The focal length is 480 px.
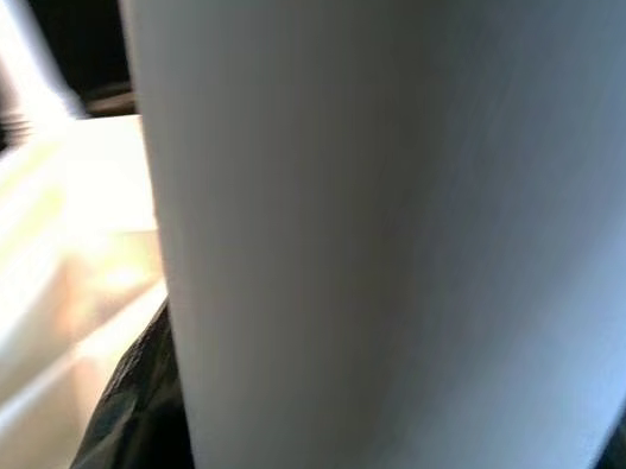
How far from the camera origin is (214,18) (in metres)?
0.04

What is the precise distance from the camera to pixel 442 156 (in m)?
0.04

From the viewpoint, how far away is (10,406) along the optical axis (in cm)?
20.1

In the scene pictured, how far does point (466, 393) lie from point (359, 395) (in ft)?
0.04

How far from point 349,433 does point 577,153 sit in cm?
4.1

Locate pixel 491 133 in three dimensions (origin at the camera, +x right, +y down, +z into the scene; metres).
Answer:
(0.016, -0.009, 0.044)

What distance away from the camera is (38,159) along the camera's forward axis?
1.311ft

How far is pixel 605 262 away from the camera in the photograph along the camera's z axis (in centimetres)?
5.1

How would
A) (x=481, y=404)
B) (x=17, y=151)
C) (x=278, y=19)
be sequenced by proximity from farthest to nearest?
(x=17, y=151), (x=481, y=404), (x=278, y=19)

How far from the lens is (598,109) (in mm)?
44

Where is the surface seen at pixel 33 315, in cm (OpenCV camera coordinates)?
(-14.7, 4.3, 25.0)

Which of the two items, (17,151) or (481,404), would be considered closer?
(481,404)

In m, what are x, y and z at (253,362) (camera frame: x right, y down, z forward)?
(-0.007, 0.015, 0.058)

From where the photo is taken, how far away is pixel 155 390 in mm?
64

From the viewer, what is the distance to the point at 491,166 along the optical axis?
0.04 m

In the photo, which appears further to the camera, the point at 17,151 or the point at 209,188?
the point at 17,151

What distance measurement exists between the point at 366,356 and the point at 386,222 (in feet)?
0.05

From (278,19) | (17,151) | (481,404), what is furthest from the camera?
(17,151)

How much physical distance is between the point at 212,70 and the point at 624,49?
1.40 inches

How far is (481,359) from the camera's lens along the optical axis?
0.06m

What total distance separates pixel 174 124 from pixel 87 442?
0.142 feet

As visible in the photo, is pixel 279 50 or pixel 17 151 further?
pixel 17 151
